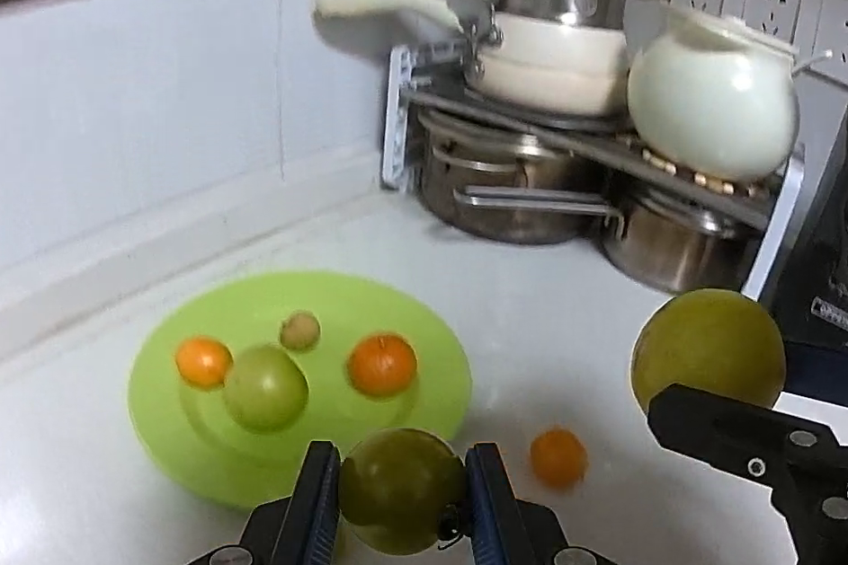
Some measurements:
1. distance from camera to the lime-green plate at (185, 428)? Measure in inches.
12.2 in.
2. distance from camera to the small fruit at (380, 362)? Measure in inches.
13.4 in.
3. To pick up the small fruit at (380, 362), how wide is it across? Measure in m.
0.043 m.
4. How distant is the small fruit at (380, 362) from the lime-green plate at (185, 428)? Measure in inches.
5.0 in.
